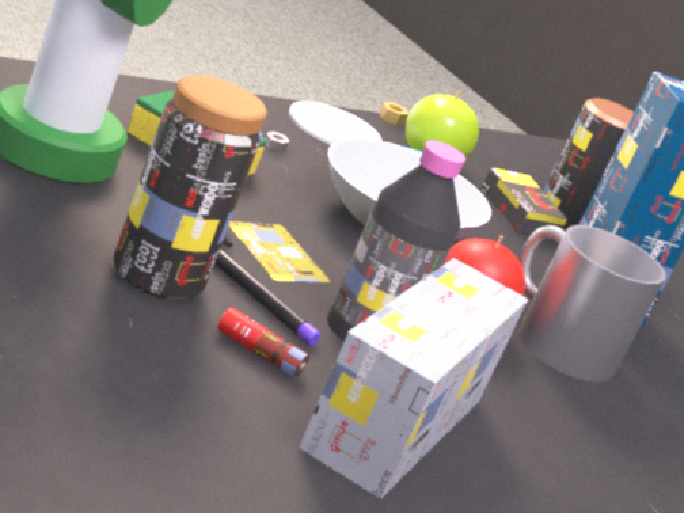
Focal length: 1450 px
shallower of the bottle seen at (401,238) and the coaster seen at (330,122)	bottle
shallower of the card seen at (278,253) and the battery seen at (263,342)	battery
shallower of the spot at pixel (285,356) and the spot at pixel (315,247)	spot at pixel (285,356)
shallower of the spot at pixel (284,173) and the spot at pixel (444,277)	spot at pixel (444,277)
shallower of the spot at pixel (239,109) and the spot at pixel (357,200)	spot at pixel (239,109)
